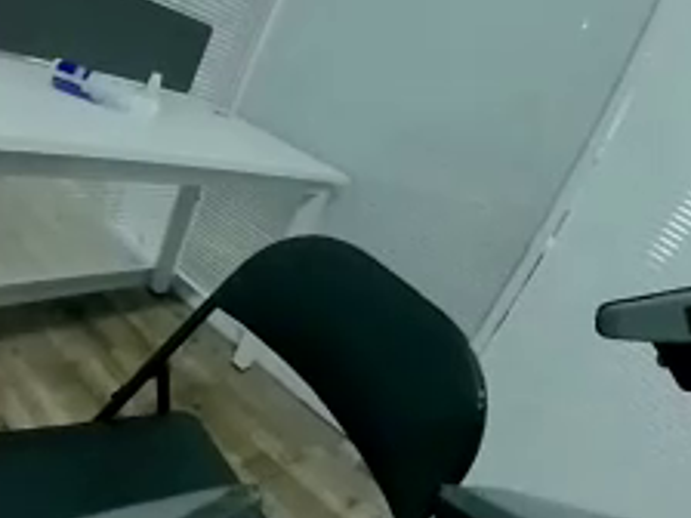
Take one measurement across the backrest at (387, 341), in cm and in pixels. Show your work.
Real span ≈ 17.6 cm
Endpoints: (323, 399), (429, 305)
Apparent span = √((429 − 323)² + (399 − 305)²) = 142 px
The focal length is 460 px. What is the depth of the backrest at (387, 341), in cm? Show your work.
Depth = focal length × real span ÷ apparent span = 460 × 17.6 ÷ 142 = 57.0 cm
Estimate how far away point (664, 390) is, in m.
1.034
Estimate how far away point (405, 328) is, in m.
0.553
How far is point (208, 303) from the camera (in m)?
0.687
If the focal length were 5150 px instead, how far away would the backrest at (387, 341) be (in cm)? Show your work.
Depth = focal length × real span ÷ apparent span = 5150 × 17.6 ÷ 142 = 638.3 cm
